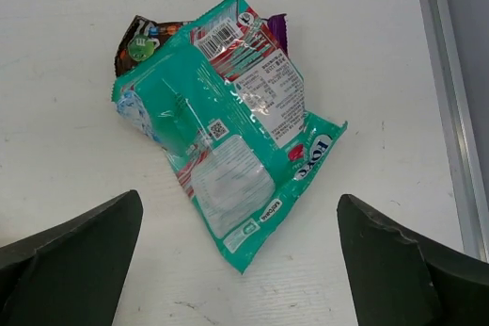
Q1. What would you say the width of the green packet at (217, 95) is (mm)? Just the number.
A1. 152

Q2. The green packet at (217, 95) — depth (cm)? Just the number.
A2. 26.3

